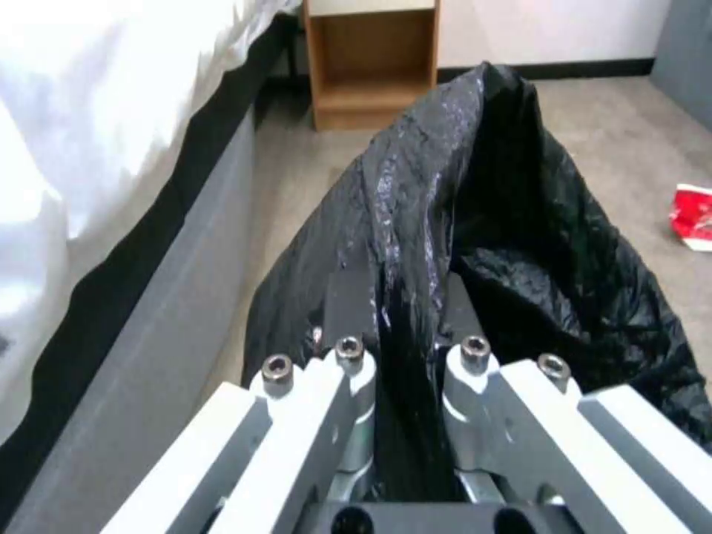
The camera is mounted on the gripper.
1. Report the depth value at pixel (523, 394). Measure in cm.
7.2 cm
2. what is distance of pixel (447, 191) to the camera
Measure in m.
0.117 m
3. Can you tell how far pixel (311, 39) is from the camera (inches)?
42.7 in
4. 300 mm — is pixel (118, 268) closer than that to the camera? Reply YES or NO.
NO
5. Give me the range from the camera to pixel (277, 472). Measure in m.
0.063 m
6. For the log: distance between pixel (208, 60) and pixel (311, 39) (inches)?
26.1 in
